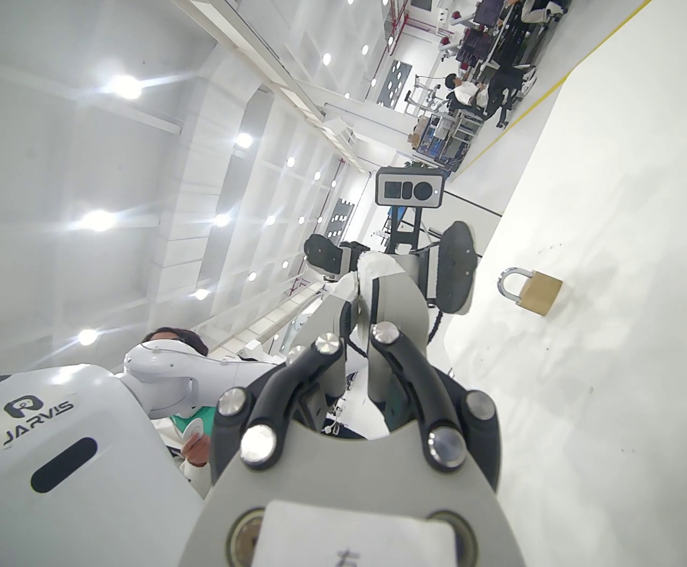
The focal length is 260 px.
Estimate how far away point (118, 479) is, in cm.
27.3
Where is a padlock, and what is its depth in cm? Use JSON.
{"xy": [540, 290], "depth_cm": 27.4}
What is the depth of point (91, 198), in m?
2.354
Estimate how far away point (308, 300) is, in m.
6.777
